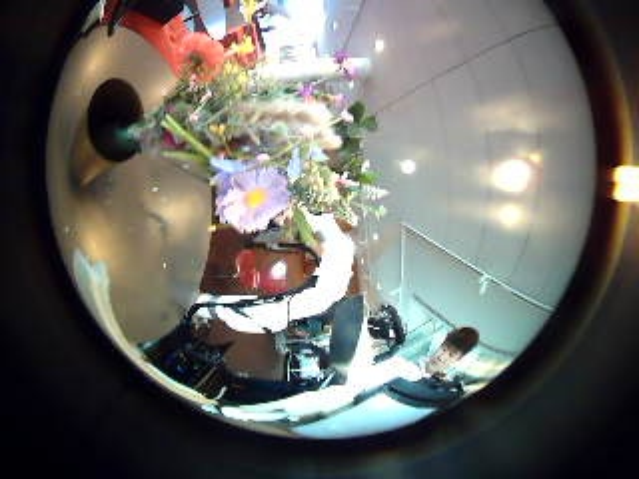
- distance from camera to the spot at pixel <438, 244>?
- About 168.9 centimetres
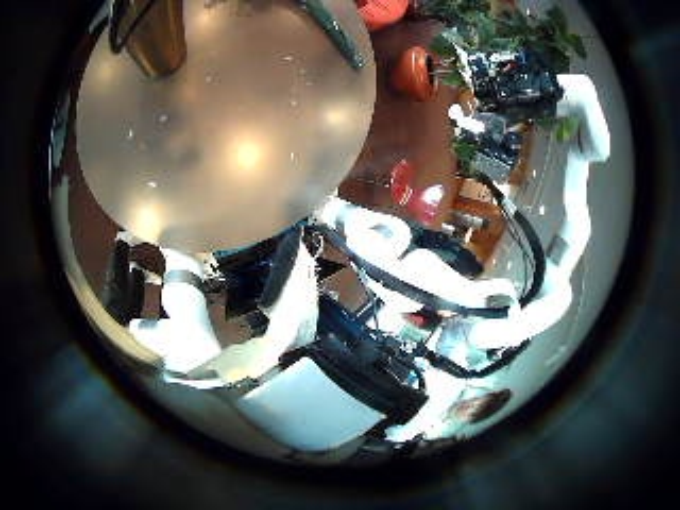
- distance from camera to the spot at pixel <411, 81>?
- About 146.4 centimetres
